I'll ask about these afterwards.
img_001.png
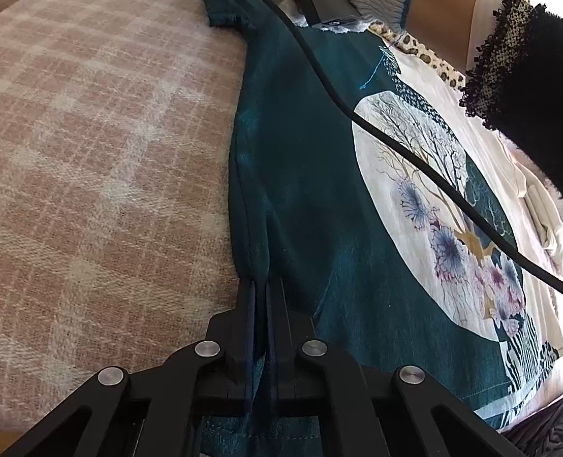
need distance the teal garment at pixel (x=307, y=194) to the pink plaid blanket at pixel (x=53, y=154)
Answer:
about 131 millimeters
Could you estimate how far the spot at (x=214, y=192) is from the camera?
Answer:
about 146 millimeters
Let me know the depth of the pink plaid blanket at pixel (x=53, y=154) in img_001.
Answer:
about 113 millimeters
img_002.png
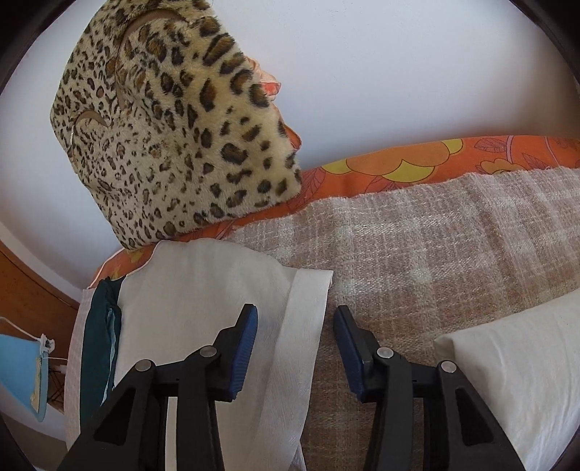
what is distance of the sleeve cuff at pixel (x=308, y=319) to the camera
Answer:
about 123 millimeters
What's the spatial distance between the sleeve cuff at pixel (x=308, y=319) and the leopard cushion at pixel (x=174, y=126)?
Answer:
about 215 millimeters
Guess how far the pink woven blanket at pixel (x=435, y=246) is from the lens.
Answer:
about 117 millimeters
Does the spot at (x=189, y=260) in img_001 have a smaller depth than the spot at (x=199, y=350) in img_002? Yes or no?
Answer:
no
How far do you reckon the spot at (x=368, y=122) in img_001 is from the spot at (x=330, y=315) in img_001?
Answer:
about 176 millimeters
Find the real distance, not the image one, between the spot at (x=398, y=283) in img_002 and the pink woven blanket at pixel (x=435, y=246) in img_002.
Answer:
about 35 millimeters
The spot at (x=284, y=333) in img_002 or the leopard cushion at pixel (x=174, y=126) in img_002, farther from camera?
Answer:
the leopard cushion at pixel (x=174, y=126) in img_002
